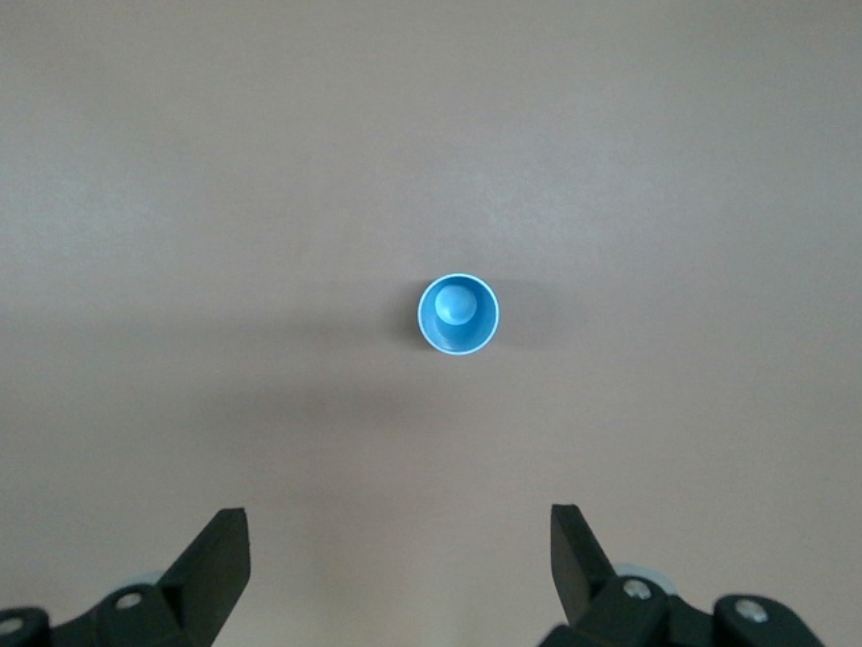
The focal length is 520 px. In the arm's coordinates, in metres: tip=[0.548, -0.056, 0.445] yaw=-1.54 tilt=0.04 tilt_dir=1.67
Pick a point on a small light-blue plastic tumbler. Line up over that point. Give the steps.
Small light-blue plastic tumbler: pixel (459, 309)
Spot straight below the gripper: (436, 336)
Offset right in the image: about 0.026 m
Offset up in the image: about 0.025 m
Image right, in the arm's axes = (cos(yaw), sin(yaw)) = (cos(-1.54), sin(-1.54)) = (0.031, -1.000)
Image up, in the arm's axes = (-sin(yaw), cos(yaw)) = (1.000, 0.031)
Move = offset right * image right + offset up * image up = 0.026 * (0.031, -1.000) + 0.025 * (1.000, 0.031) = (0.026, -0.025) m
New position = tip + move = (0.548, -0.056) + (0.026, -0.025) = (0.574, -0.081) m
Distance to move = sqrt(0.026^2 + (-0.025)^2) = 0.036 m
Lined up before the move (within 0.02 m)? 0.036 >= 0.02, so no
